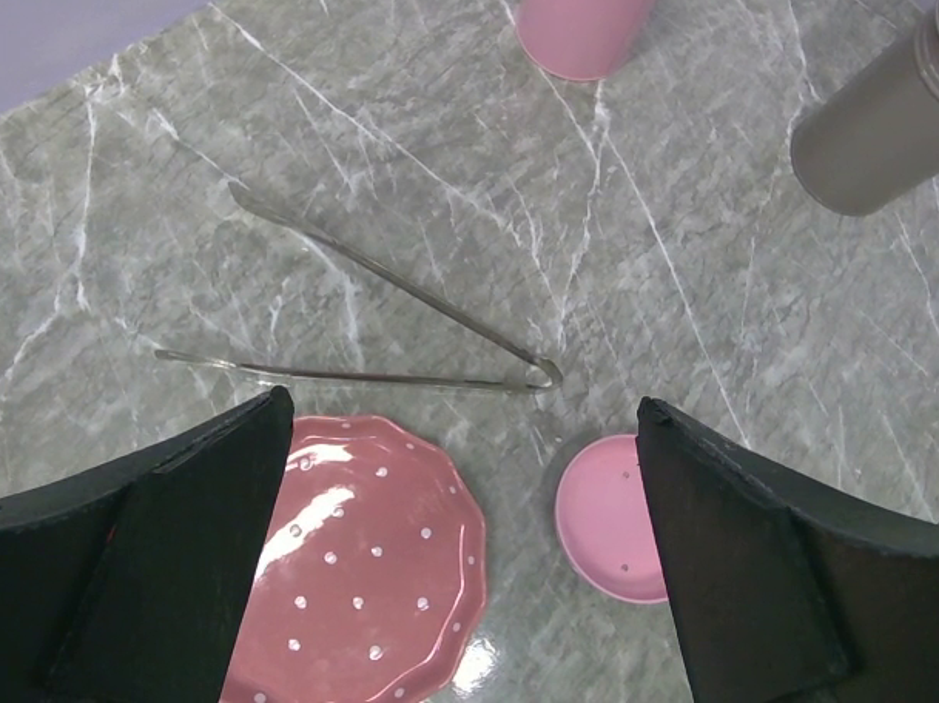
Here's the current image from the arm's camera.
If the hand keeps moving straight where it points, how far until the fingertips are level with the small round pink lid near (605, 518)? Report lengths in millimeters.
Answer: about 92 mm
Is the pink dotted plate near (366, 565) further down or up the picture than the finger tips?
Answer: down
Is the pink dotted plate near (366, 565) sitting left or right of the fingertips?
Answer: left
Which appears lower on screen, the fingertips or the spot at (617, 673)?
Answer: the spot at (617, 673)
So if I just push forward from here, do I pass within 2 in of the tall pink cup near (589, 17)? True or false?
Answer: false
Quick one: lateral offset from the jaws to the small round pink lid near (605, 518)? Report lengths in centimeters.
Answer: right: 8.8 cm
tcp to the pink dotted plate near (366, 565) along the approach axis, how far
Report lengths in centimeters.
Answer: about 5.3 cm
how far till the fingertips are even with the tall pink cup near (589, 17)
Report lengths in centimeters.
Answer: about 40.1 cm
